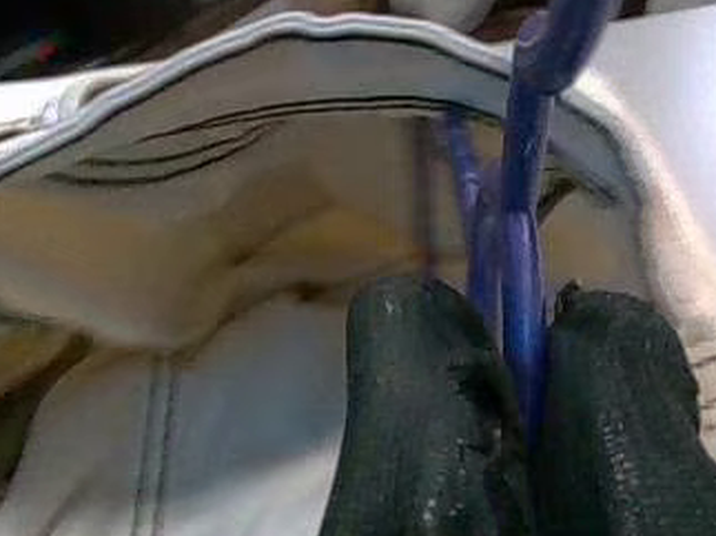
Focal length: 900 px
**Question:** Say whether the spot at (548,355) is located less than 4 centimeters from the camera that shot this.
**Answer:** no

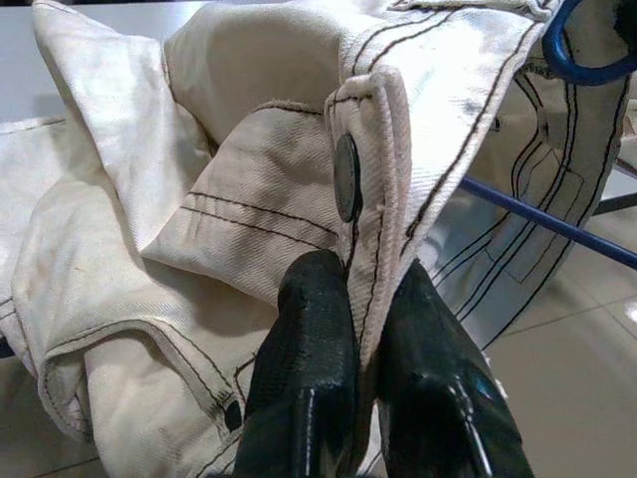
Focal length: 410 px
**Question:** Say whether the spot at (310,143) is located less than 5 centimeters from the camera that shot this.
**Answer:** no

